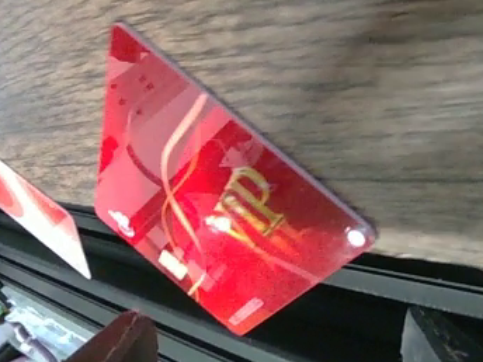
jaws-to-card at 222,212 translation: Left by 1 centimeter, then up by 1 centimeter, then forward by 2 centimeters
